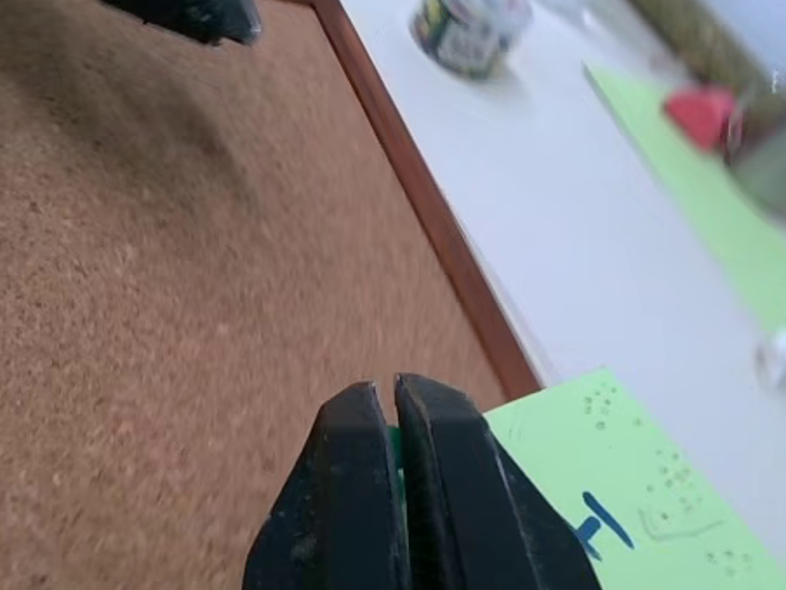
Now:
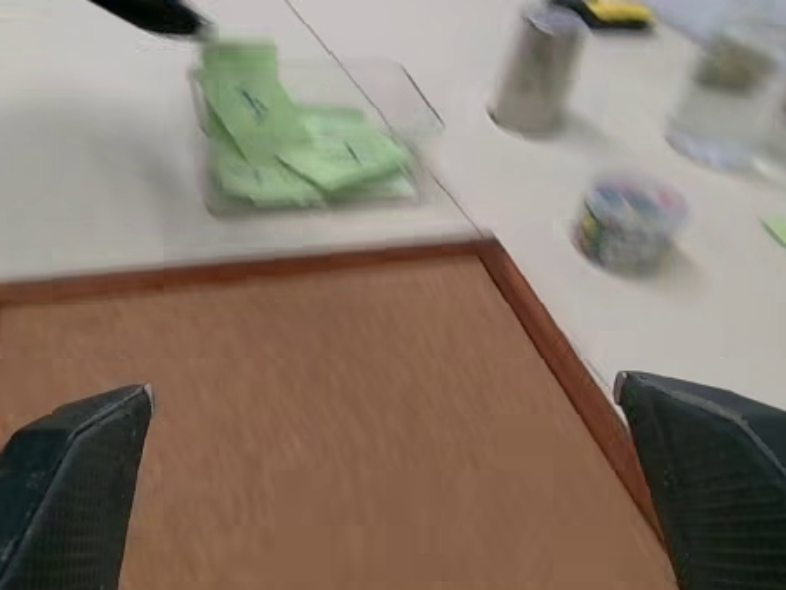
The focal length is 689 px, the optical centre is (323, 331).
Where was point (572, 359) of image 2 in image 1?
[403, 132]
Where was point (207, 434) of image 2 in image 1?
out of view
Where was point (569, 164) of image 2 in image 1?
out of view
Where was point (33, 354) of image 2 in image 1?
out of view
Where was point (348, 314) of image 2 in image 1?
hidden
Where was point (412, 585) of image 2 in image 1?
[199, 327]
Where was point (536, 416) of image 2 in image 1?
[359, 179]
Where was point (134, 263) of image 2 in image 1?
out of view
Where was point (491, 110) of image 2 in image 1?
out of view
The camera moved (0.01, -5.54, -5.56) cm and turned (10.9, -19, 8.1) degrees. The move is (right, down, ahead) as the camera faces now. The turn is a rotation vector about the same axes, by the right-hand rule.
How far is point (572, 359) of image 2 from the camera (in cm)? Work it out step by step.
In image 1: (403, 132)
Lens distortion: small
Corrected for the turn = (403, 132) rotated by (-10.9, 19, -8.1) degrees = (622, 231)
Shift in y = 231 − 359 = -128 px
Pixels from centre = 231 − 331 = -100 px
Depth = (focal length × move down − pixels from centre × move ahead) / shift = (689 × (-5.54) − (-100) × (-5.56)) / (-128) = (-3817.06 − 556) / (-128) = -4373.06 / (-128) = 34.2 cm
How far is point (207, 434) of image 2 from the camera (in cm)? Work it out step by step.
In image 1: out of view, so can't triangulate
Depth ≈ 28.6 cm
